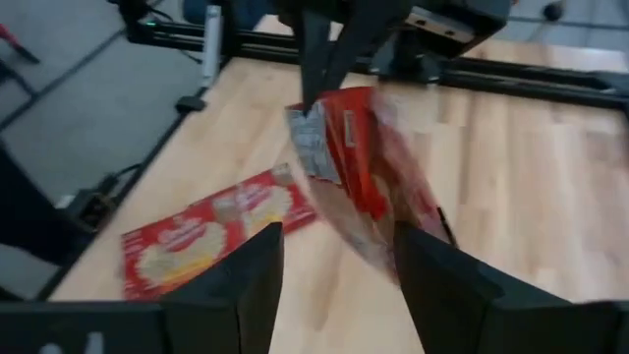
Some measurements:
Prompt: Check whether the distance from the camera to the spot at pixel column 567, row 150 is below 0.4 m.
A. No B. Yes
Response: A. No

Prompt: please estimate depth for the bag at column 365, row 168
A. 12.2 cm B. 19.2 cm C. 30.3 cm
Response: A. 12.2 cm

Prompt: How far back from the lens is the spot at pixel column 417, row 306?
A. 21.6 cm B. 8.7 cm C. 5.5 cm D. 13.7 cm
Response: B. 8.7 cm

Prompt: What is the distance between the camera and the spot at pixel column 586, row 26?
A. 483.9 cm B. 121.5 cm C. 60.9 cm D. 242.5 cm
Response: D. 242.5 cm

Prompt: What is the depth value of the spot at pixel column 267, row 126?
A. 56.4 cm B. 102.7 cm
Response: A. 56.4 cm

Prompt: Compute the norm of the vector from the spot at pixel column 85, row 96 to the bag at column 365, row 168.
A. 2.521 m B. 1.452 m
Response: A. 2.521 m

